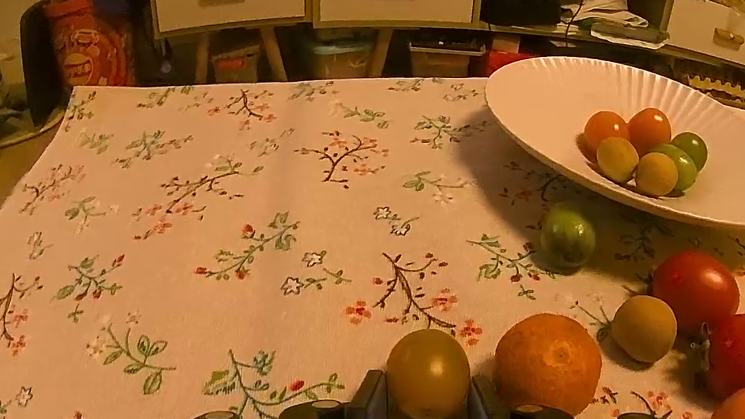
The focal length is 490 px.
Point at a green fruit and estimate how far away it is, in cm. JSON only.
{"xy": [570, 240], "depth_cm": 21.1}
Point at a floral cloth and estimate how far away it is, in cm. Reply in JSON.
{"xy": [238, 248], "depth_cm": 21.3}
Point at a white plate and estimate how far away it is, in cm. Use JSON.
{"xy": [544, 101], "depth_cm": 30.7}
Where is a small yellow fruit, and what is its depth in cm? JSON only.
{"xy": [643, 326], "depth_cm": 17.6}
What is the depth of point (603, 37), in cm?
106.3
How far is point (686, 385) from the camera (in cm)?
17.7
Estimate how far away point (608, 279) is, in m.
0.221
